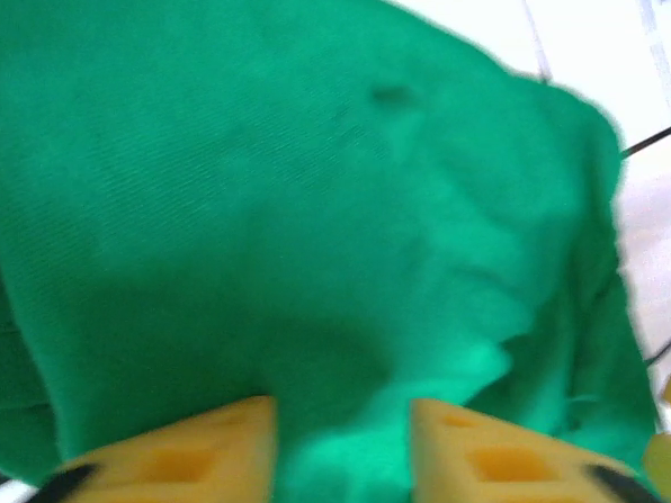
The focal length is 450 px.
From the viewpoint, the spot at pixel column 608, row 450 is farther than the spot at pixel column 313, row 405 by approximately 77 mm.
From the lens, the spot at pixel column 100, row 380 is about 75 mm away.
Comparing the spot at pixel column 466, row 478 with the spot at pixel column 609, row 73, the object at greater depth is the spot at pixel column 609, row 73.
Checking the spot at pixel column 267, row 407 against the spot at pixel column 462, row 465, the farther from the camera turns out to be the spot at pixel column 267, row 407.
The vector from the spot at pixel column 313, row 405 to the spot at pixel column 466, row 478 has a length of 43 mm.
